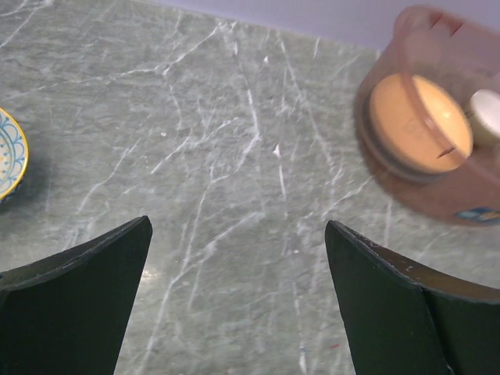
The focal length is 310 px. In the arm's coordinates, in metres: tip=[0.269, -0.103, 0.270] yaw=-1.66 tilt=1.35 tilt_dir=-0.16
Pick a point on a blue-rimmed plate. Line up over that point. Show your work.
Blue-rimmed plate: at (12, 140)
Spot straight below the gripper: (181, 292)
Error right in the picture ≈ -0.198 m
Error up in the picture ≈ 0.136 m
Picture right, in the arm's axes = (cos(yaw), sin(yaw)) = (cos(-1.66), sin(-1.66)) = (-0.089, -0.996)
Picture up, in the arm's axes = (-sin(yaw), cos(yaw)) = (0.996, -0.089)
Move = error right × picture right + error up × picture up = -0.198 × (-0.089, -0.996) + 0.136 × (0.996, -0.089) = (0.153, 0.185) m
Target = tip + move = (0.269, -0.103) + (0.153, 0.185) = (0.422, 0.082) m
Distance to move = √(0.153² + 0.185²) = 0.240 m
Lined up before the move (within 0.02 m)? 0.240 ≥ 0.02, so no
